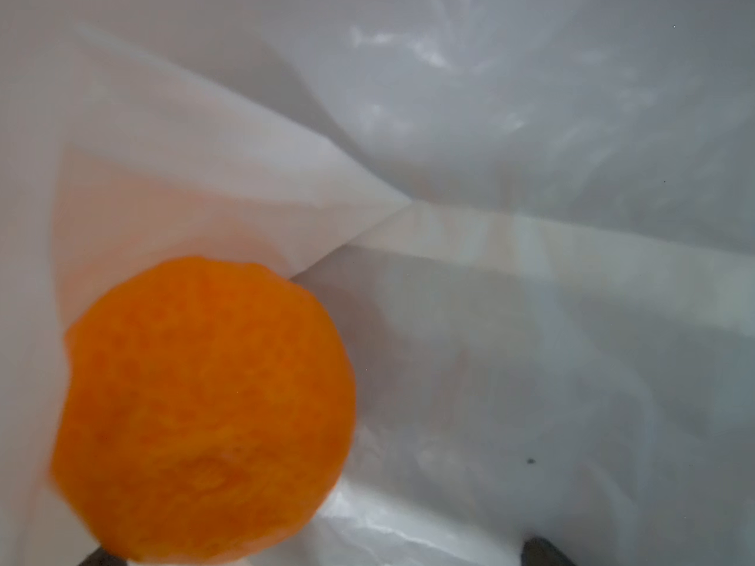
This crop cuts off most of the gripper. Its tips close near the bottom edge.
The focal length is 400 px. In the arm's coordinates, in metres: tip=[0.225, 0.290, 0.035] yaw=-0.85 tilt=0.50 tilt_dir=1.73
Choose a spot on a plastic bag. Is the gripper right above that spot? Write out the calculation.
Plastic bag: pixel (625, 360)
Spot straight below the gripper: (350, 510)
Gap right in the picture: about 0.059 m
Gap up in the picture: about 0.047 m
Picture right, in the arm's axes = (cos(yaw), sin(yaw)) = (cos(-0.85), sin(-0.85)) = (0.660, -0.751)
Picture up, in the arm's axes = (-sin(yaw), cos(yaw)) = (0.751, 0.660)
Move = gap right * picture right + gap up * picture up = 0.059 * (0.660, -0.751) + 0.047 * (0.751, 0.660) = (0.074, -0.013) m
Goal = tip + move = (0.225, 0.290) + (0.074, -0.013) = (0.299, 0.277) m
Distance to move = sqrt(0.074^2 + (-0.013)^2) = 0.075 m
Lined up (within 0.02 m)? 0.075 >= 0.02, so no
